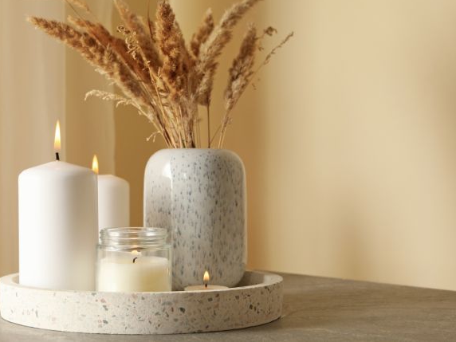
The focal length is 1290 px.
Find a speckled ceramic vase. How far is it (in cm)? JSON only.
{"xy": [199, 213], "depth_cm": 120.3}
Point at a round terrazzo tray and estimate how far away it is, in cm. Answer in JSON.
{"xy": [144, 308], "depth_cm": 110.4}
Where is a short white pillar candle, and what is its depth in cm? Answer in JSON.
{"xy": [112, 199], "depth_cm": 132.4}
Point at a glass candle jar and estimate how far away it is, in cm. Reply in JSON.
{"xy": [133, 260], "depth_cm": 114.9}
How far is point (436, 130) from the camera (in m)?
1.507
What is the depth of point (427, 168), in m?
1.514
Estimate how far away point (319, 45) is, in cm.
167.2
